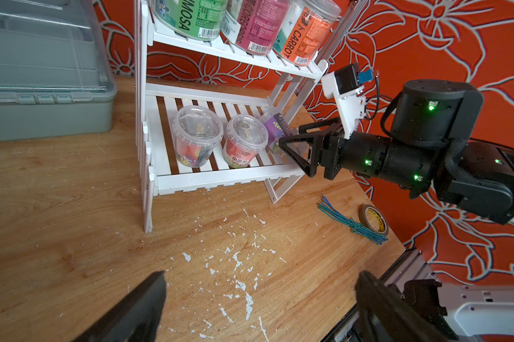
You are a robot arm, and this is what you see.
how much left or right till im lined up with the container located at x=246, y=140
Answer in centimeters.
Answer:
Left by 1.9 cm.
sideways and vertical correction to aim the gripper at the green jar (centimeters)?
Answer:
Left by 7.3 cm; up by 12.9 cm.
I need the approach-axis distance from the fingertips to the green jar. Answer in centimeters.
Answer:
Roughly 20.6 cm.
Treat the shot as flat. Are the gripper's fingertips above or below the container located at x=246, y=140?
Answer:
Below.
